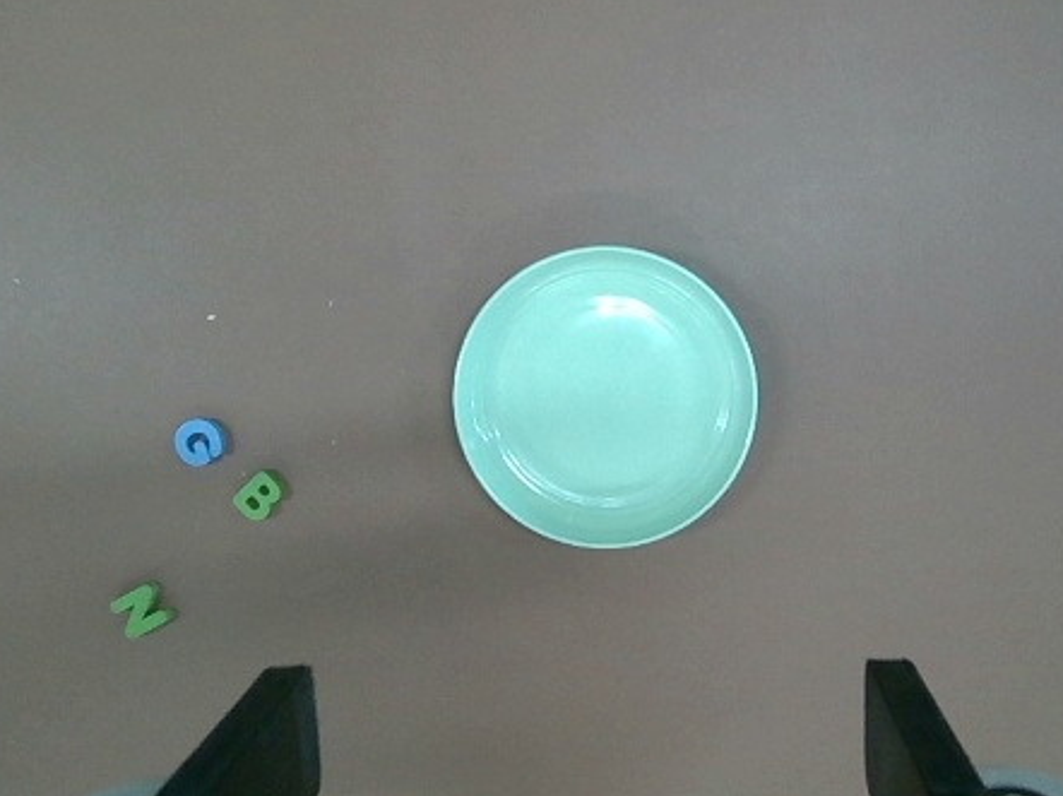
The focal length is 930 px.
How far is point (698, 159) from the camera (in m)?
0.622
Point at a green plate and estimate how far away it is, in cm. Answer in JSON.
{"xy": [607, 385], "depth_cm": 62.6}
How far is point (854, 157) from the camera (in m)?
0.622
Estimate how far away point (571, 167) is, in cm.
62.2
